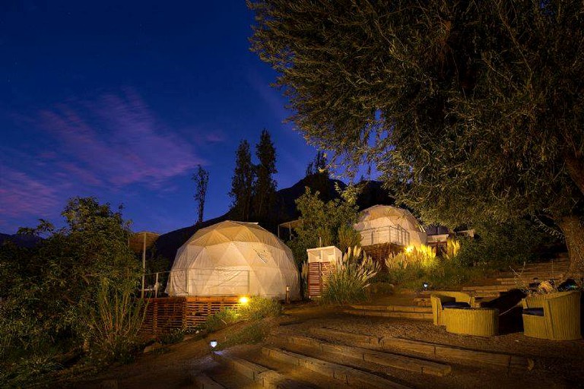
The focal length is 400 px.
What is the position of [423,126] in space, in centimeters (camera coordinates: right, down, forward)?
(254, -131, 768)

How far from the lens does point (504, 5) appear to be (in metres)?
5.89

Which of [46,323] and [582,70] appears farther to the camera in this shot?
[46,323]

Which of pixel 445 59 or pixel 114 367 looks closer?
pixel 445 59

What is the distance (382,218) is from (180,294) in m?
14.4

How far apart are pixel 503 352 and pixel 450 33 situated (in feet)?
16.4

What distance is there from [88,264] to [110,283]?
0.81 meters

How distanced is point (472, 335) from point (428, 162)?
3024 millimetres

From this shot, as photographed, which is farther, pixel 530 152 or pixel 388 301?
pixel 388 301

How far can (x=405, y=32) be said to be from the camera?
6.78 m

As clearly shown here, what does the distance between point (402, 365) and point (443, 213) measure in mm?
4614

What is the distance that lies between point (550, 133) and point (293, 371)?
530cm

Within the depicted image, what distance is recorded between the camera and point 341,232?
19.5m

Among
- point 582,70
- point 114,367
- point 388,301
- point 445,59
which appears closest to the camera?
point 582,70

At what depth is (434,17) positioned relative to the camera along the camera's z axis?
655 cm

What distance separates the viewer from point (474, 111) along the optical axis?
6086 millimetres

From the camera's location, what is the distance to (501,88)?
6.02 meters

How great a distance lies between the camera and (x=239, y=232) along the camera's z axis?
19359 millimetres

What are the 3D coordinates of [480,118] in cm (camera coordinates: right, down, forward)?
(292, -117, 616)

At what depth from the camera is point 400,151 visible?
8086mm

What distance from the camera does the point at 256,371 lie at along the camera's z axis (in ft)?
20.2

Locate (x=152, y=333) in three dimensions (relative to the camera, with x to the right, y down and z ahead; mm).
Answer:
(-5516, 5516, 15773)

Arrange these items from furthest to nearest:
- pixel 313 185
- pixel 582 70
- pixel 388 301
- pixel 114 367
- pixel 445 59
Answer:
1. pixel 313 185
2. pixel 388 301
3. pixel 114 367
4. pixel 445 59
5. pixel 582 70
